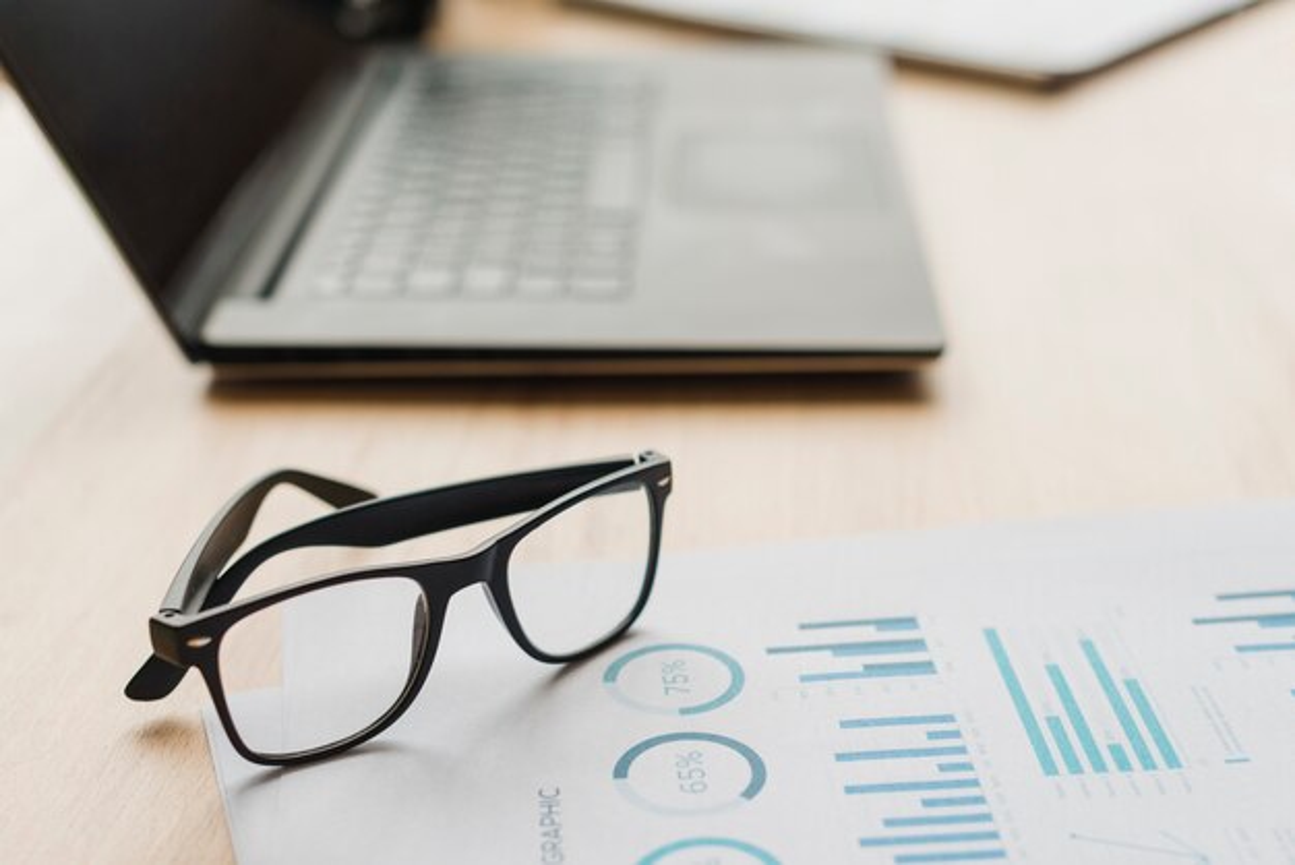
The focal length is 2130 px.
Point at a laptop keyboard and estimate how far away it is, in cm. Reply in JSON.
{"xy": [499, 187], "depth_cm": 77.9}
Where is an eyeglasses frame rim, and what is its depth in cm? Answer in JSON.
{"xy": [435, 592], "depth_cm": 56.6}
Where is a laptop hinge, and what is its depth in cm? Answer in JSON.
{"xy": [278, 197], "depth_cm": 77.7}
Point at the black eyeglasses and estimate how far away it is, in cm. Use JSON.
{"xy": [396, 611], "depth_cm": 59.6}
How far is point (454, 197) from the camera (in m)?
0.772
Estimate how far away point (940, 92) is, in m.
0.902
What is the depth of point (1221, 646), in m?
0.576
